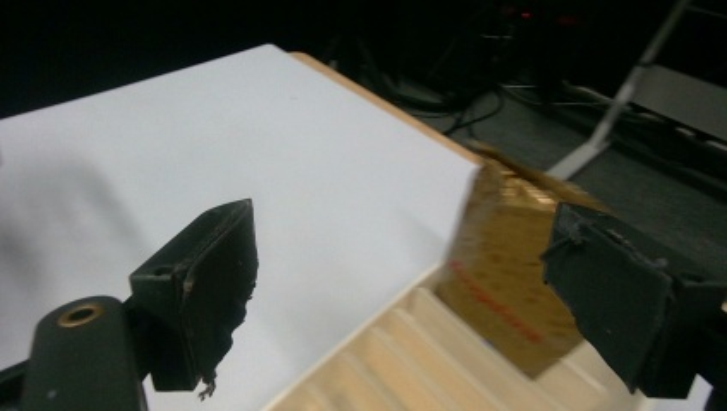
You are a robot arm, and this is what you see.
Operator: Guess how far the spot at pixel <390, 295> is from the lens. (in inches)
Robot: 13 in, roughly.
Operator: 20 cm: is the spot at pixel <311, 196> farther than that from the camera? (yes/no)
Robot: Yes.
